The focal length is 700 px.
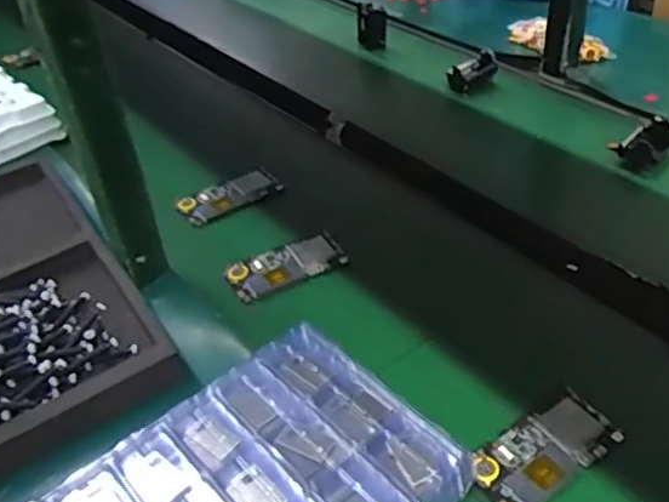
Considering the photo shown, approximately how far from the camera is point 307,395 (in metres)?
0.57

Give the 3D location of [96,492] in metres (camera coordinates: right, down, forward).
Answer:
(-0.176, 0.180, 0.534)

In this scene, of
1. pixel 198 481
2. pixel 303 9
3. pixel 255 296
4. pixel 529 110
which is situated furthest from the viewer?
pixel 303 9

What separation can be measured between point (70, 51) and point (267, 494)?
0.38 metres

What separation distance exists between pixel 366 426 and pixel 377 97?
2.738 ft

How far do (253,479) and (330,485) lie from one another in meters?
0.06

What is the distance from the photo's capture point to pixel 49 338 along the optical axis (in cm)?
65.2

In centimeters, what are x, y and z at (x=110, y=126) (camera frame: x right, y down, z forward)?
(-19.1, -10.7, 62.5)

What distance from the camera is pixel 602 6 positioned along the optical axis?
51.98 inches

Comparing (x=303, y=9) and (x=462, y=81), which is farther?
(x=303, y=9)

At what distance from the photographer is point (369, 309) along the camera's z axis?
28.68 inches

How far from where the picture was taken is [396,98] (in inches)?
50.20

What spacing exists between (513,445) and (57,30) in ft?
1.59

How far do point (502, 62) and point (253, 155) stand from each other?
43.7 cm

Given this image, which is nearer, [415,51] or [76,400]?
[76,400]

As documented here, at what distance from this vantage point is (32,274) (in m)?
0.73

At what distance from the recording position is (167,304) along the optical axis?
716 mm

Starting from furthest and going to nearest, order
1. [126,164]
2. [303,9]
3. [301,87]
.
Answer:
[303,9], [301,87], [126,164]

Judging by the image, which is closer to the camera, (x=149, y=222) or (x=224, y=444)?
(x=224, y=444)

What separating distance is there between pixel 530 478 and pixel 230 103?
0.82 m

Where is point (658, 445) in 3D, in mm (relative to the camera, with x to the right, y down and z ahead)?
(303, 182, 623)

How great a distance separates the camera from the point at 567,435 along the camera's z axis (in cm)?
54.4

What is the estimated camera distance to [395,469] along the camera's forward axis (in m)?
0.51
